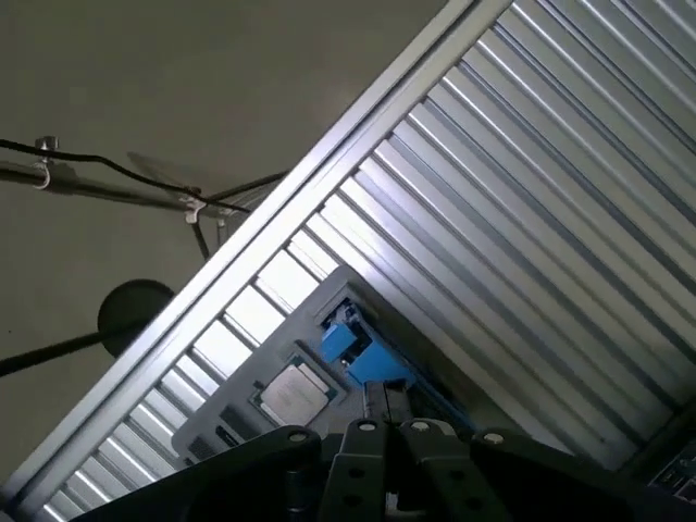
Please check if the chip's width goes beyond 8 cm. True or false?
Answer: False.
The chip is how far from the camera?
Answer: It's roughly 33.2 cm from the lens.
